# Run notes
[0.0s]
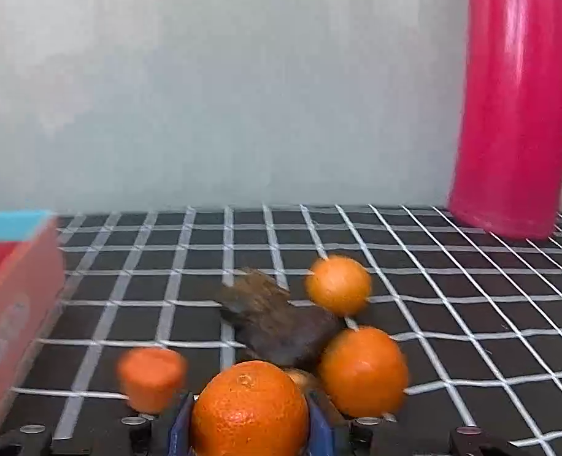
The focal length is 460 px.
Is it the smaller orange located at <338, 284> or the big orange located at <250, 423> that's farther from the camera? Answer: the smaller orange
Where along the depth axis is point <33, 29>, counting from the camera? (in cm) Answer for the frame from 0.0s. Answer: roughly 42.9 cm
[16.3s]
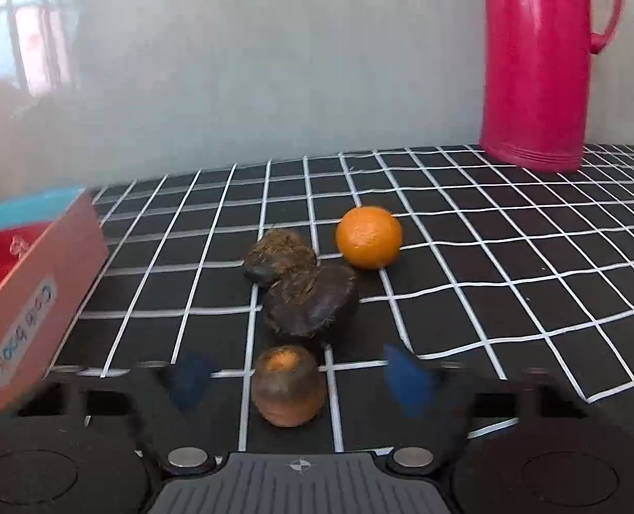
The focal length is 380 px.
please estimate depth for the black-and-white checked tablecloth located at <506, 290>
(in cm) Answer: roughly 21.4 cm
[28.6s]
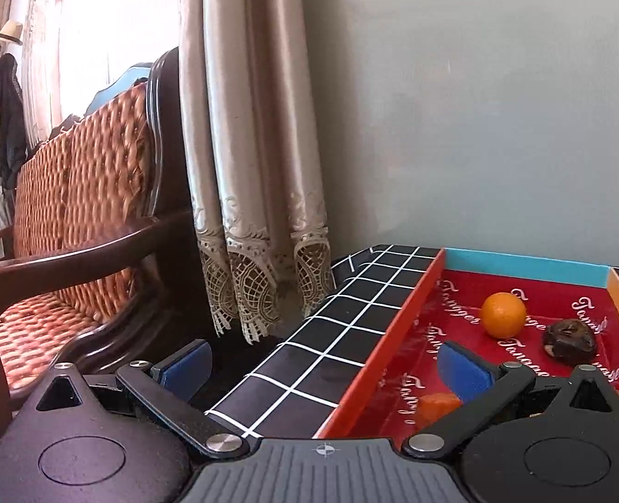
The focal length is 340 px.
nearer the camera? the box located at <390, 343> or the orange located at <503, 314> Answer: the box
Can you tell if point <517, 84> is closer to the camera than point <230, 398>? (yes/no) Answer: no
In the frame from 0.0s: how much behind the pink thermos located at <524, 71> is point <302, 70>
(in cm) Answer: roughly 8.1 cm
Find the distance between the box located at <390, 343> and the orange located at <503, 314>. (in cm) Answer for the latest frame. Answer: roughly 11.7 cm
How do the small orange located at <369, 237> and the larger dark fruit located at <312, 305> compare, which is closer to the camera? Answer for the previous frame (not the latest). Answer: the larger dark fruit
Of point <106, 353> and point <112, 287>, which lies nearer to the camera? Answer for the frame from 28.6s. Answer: point <106, 353>
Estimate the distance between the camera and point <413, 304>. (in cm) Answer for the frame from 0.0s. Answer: roughly 31.4 cm
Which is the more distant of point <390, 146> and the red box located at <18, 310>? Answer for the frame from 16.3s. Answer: point <390, 146>
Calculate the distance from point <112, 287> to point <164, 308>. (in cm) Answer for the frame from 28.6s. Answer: roughly 15.4 cm
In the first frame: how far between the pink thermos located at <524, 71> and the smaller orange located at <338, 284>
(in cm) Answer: roughly 32.1 cm
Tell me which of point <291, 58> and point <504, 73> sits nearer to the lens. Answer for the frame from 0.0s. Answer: point <504, 73>
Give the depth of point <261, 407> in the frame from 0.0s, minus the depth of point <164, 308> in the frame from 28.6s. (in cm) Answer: -48.3 cm
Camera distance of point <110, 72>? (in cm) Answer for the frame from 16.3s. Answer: roughly 37.4 cm
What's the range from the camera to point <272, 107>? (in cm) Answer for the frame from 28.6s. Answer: roughly 49.5 cm
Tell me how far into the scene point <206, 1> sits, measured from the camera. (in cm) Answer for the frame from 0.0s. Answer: roughly 44.9 cm
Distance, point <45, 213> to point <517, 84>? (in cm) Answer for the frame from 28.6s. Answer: roughly 134.5 cm
